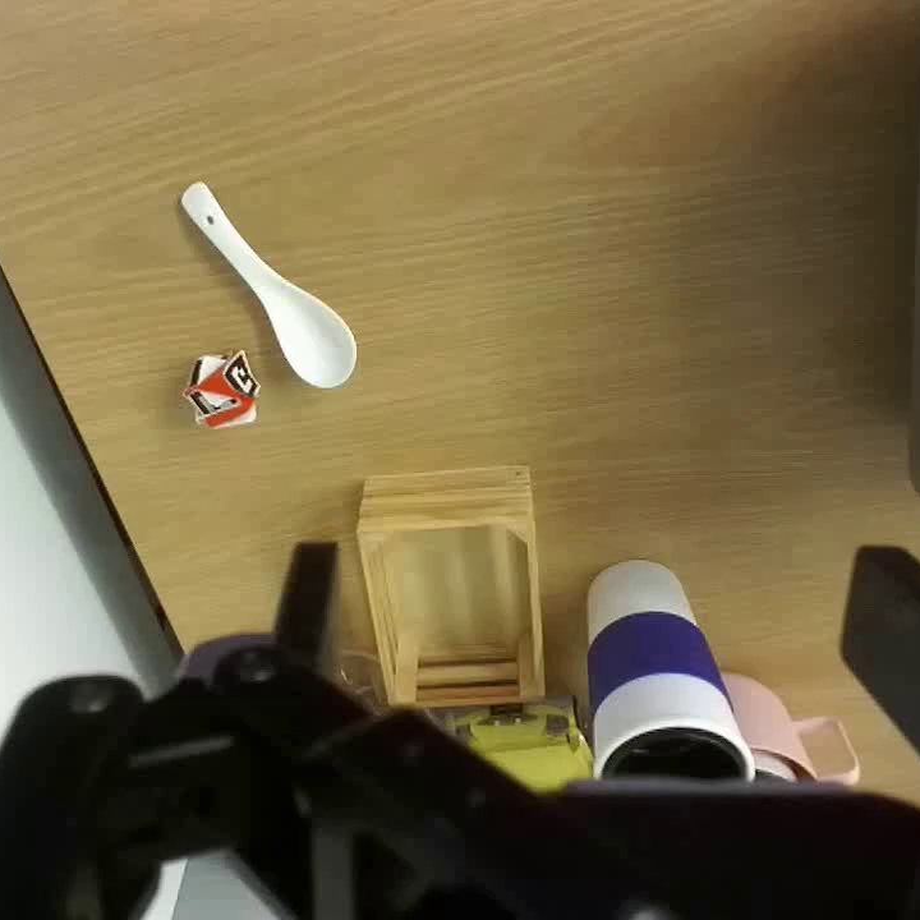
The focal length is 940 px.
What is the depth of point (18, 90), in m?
0.509
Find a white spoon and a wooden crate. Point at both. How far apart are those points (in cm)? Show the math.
White spoon: at (313, 334), depth ≈ 56.2 cm
Wooden crate: at (444, 525), depth ≈ 59.4 cm
Gap across the image ≈ 14.1 cm
Depth gap = 59.4 - 56.2 = 3.2 cm
Total distance = sqrt(gap across the image^2 + depth gap^2) = sqrt(14.1^2 + 3.2^2) = 14.5 cm
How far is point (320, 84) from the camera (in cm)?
50.0
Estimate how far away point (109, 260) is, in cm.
55.6
